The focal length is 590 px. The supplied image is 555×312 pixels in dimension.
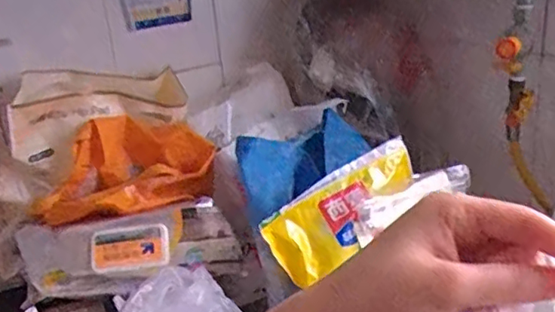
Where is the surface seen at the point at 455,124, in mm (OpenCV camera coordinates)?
(310, -54, 1017)

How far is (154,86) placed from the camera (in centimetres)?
89.0

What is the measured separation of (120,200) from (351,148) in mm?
373

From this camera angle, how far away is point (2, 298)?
76.5cm

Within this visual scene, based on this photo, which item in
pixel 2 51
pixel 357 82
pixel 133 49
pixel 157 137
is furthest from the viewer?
pixel 133 49

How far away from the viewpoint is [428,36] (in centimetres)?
96.1

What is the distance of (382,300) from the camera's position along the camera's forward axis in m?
0.276

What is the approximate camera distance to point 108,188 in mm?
783

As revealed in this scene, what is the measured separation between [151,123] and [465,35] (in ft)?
1.730

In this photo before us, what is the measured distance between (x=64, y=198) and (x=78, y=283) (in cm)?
10.9

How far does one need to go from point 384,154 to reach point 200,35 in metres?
0.371

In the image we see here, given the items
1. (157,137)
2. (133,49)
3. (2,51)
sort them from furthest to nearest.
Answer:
(133,49) > (157,137) > (2,51)

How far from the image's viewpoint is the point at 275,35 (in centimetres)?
105.8

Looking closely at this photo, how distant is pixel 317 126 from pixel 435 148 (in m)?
0.244

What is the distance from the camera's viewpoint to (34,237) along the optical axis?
72.6 centimetres

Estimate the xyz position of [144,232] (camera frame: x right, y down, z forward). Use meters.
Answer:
(-0.170, 0.098, 0.750)

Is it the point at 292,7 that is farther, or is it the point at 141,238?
the point at 292,7

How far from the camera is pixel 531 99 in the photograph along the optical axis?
0.926 metres

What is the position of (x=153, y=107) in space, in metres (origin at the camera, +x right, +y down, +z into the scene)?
(-0.168, -0.066, 0.795)

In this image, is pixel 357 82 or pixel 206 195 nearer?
pixel 206 195

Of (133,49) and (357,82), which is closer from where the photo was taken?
(357,82)

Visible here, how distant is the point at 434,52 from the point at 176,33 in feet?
1.389

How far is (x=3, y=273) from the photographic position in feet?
2.496
